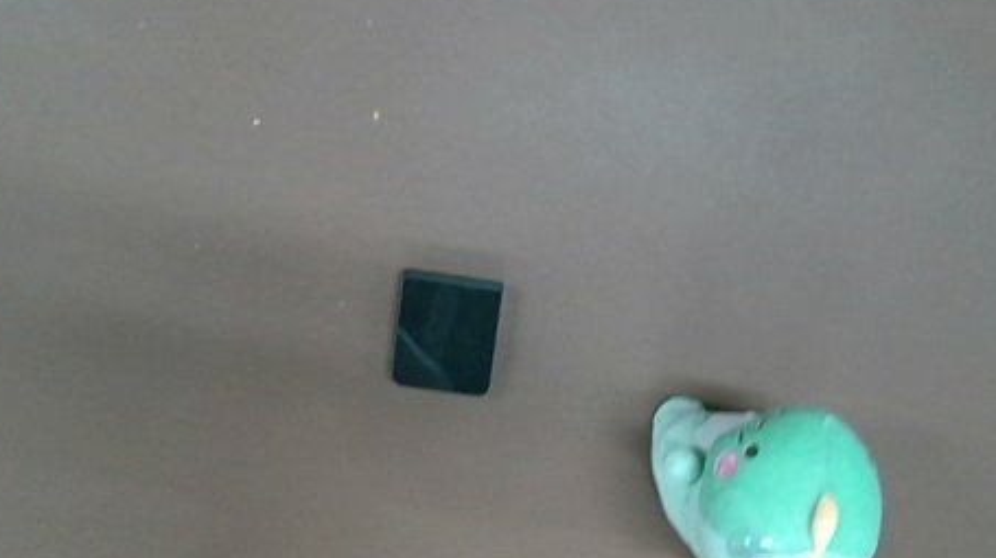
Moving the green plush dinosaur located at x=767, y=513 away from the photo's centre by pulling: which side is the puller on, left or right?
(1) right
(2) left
(1)
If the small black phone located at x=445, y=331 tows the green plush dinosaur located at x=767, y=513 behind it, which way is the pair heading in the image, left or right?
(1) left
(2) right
(1)
